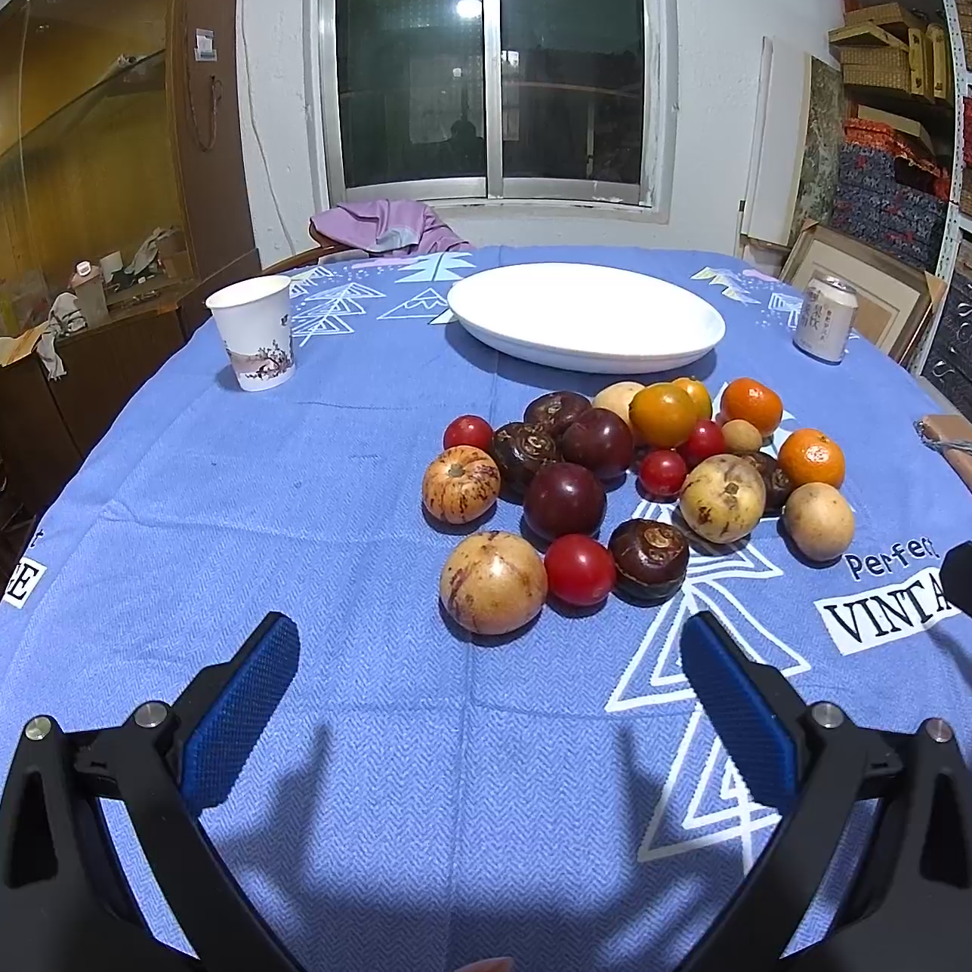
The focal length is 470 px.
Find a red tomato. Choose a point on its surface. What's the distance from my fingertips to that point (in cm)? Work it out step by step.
Where the fingertips would meet: pixel (487, 609), depth ≈ 13.1 cm
Red tomato: pixel (579, 570), depth ≈ 18.7 cm
Ahead = object depth - fingertip depth = 18.7 - 13.1 = 5.6 cm
Right of the fingertips ≈ 3.8 cm
Down from the fingertips ≈ -0.1 cm
Distance = √(ahead² + right² + down²) = √(5.6² + 3.8² + (-0.1)²) = 6.8 cm
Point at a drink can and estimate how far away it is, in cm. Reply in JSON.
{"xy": [826, 319], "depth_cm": 37.6}
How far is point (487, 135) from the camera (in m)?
1.194
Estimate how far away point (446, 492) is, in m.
0.221
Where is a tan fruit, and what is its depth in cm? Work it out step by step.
Location: (494, 584)
Edge pixels: (439, 583), (547, 583)
Span in the image = 547 - 439 = 108 px
True span ≈ 4.3 cm
Distance from the camera = focal length · true span / span in the image = 470 · 4.3 / 108 = 18.7 cm
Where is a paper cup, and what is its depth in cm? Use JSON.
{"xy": [252, 342], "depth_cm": 32.1}
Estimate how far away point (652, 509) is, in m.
0.244
